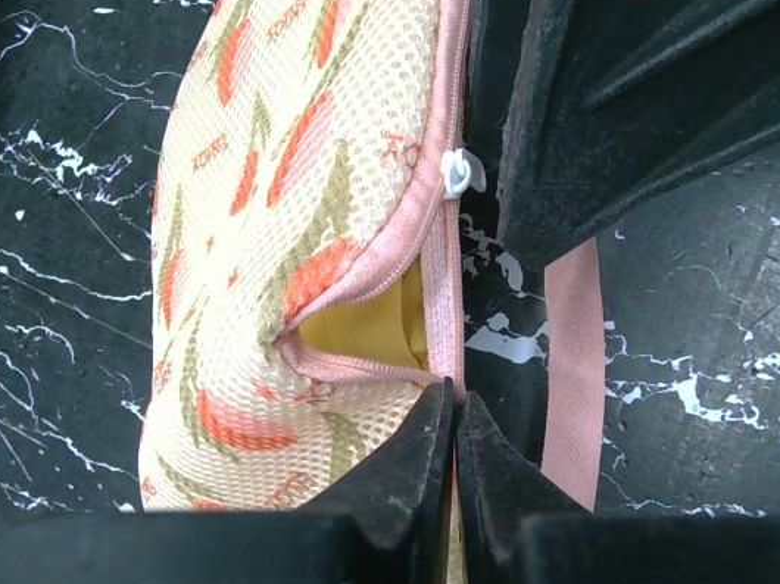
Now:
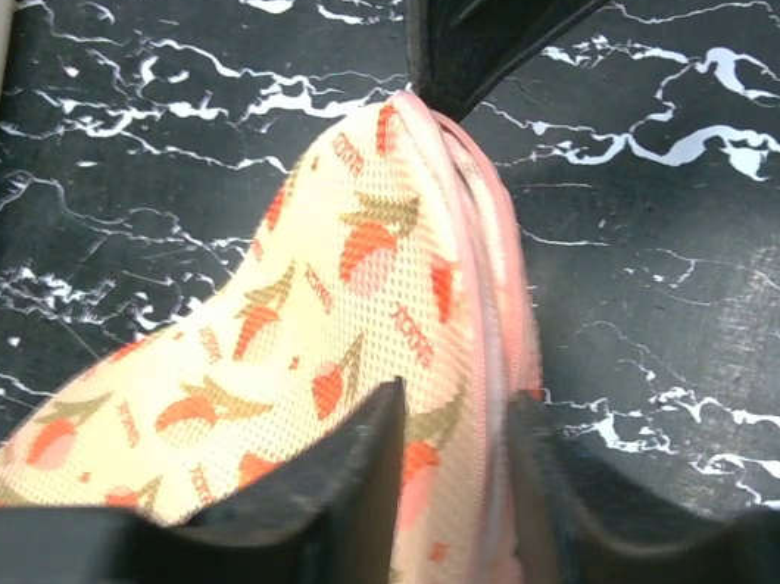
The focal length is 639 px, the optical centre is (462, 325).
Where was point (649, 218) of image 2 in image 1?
[776, 146]
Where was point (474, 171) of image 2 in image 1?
moved
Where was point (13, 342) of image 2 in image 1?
[18, 215]
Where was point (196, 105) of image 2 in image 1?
out of view
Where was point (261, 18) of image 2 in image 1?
out of view
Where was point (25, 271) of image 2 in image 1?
[31, 134]
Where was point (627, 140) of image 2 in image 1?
hidden
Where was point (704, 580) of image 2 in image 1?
on the gripper
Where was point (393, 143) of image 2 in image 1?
moved
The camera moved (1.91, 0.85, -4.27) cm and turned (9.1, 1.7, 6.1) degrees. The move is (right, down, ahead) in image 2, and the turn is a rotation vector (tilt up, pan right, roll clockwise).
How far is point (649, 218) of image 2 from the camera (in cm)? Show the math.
Match in image 1: (776, 146)
Lens distortion: small
With the camera's turn undone = (776, 146) rotated by (-9.1, -1.7, -6.1) degrees = (728, 224)
Shift in x = 728 - 649 = 79 px
Pixels from centre = 728 - 462 = 266 px
Depth = (focal length * move right - pixels from centre * move ahead) / shift = (639 * 1.91 - 266 * (-4.27)) / 79 = (1220.49 - (-1135.82)) / 79 = 2356.31 / 79 = 29.8 cm
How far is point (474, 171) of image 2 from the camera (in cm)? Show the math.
Match in image 1: it moved, so can't triangulate
Depth ≈ 17.3 cm
